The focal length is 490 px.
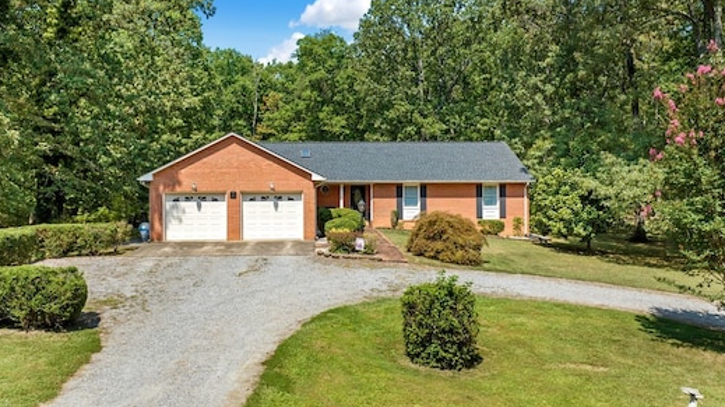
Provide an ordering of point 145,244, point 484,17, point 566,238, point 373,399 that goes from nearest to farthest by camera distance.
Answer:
point 373,399 < point 145,244 < point 566,238 < point 484,17

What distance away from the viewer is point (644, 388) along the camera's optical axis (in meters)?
8.23

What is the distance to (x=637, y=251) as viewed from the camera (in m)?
25.0

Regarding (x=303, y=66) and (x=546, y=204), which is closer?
(x=546, y=204)

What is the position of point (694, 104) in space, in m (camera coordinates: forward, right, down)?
(10.30, 6.67, -2.01)

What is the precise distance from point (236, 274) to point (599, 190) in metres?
15.2

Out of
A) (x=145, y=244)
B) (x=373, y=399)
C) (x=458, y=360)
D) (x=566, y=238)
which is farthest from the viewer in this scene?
(x=566, y=238)

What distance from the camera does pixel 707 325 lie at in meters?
12.8

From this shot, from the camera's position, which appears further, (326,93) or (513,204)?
(326,93)

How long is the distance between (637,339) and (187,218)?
17650 millimetres

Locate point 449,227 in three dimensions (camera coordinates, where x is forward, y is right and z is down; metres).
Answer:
(19.05, 3.26, 0.89)

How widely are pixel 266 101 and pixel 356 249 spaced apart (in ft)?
107

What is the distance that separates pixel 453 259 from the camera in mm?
18533

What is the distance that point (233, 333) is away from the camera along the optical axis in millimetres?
9769

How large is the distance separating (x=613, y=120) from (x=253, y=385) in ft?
74.8

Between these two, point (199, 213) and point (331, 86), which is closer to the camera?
point (199, 213)

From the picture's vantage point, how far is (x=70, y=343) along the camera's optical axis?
8.83 meters

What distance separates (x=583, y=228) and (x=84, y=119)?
23144mm

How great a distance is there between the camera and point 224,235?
22.0 meters

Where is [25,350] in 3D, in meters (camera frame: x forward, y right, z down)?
(8.37, -5.91, 2.57)

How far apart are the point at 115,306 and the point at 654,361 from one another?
1140cm

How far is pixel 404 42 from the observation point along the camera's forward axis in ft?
129

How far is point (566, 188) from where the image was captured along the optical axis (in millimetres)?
22467
